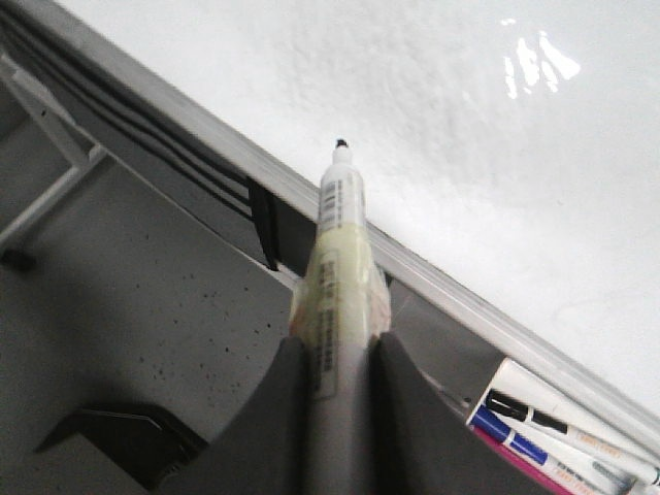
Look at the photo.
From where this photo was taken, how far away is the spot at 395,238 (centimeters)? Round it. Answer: Roughly 29 cm.
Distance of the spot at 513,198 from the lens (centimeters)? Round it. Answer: Roughly 25 cm.
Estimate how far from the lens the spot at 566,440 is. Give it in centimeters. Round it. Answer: Roughly 40 cm.
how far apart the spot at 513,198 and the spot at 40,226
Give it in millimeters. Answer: Roughly 1232 mm.
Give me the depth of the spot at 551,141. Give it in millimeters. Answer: Roughly 237 mm.
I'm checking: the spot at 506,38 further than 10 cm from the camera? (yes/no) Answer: Yes.
